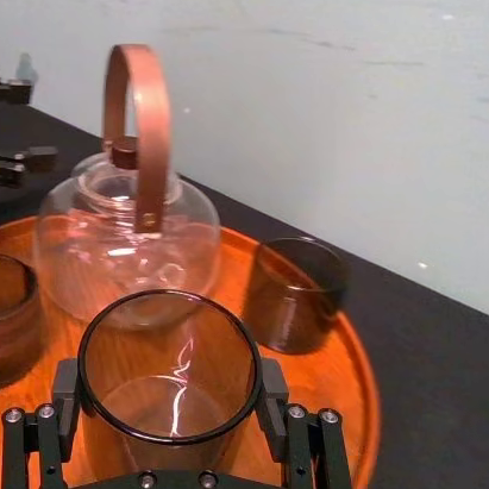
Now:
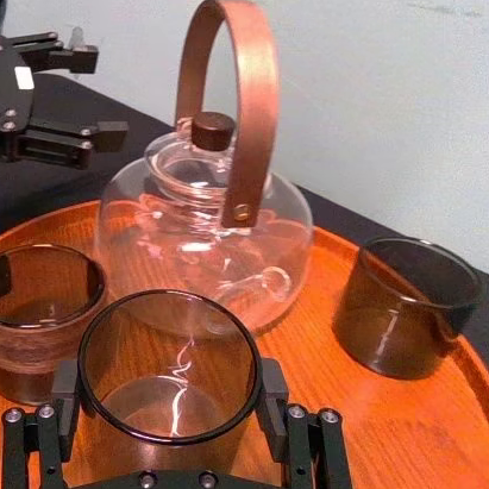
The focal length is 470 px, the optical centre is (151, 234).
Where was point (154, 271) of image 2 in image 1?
[86, 274]
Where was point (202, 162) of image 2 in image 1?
[123, 179]
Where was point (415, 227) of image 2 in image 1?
[322, 228]
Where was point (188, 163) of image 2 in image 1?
[111, 180]
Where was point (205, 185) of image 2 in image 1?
[125, 198]
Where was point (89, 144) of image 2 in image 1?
[23, 167]
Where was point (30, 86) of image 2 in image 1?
out of view
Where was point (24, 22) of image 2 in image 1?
out of view
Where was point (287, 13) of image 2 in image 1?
[205, 44]
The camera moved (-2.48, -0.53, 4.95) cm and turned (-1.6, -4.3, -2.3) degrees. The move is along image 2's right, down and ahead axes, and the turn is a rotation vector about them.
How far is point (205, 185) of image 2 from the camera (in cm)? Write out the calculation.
In image 1: (125, 198)
Lens distortion: small
Without the rotation = (125, 198) rotated by (1.6, 4.3, 2.3) degrees = (162, 185)
Shift in x = 162 - 205 = -43 px
Pixels from centre = 162 - 151 = 11 px
Depth = (focal length * move right - pixels from centre * move ahead) / shift = (470 * (-2.48) - 11 * 4.95) / (-43) = (-1165.6 - 54.45) / (-43) = -1220.05 / (-43) = 28.4 cm
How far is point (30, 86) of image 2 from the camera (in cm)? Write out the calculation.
In image 1: out of view, so can't triangulate
Depth by eye ~ 27.9 cm
